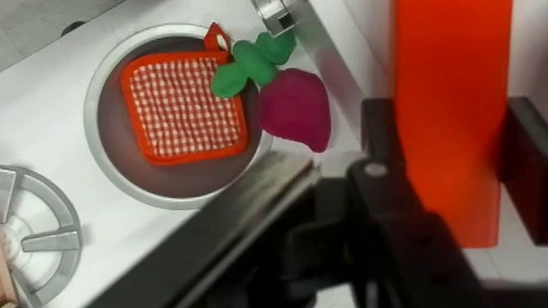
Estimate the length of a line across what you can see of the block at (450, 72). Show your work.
Actual span ≈ 2.9 cm
Edge pixels: (393, 71), (508, 74)
Span in pixels = √((508 − 393)² + (74 − 71)²) = 115 px
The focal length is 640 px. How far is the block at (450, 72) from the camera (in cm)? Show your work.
Distance = focal length × actual span ÷ span in pixels = 640 × 2.9 ÷ 115 = 16.1 cm
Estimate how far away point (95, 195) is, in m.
0.561
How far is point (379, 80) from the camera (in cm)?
18.4
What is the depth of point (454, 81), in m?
0.157
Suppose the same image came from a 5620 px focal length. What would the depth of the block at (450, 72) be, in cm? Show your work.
Distance = focal length × actual span ÷ span in pixels = 5620 × 2.9 ÷ 115 = 141.7 cm
